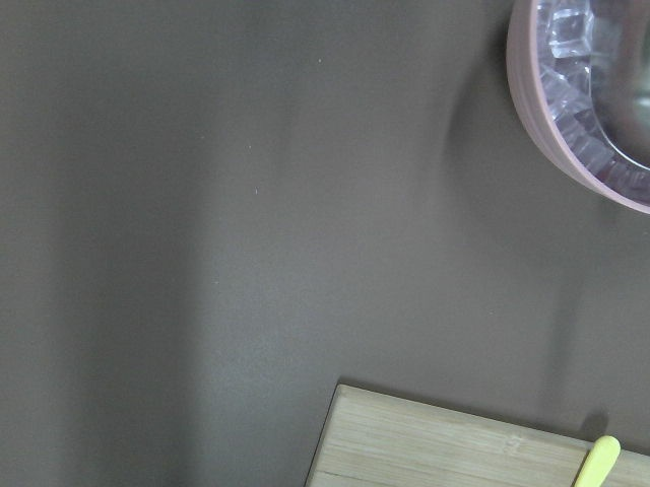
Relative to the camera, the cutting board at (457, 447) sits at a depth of 366 millimeters.
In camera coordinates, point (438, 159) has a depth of 335 millimeters.
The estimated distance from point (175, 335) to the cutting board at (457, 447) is 233 millimeters.
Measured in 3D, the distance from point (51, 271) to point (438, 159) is 282 millimeters.
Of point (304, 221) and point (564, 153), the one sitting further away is point (304, 221).
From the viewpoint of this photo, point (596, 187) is 255 millimeters away.
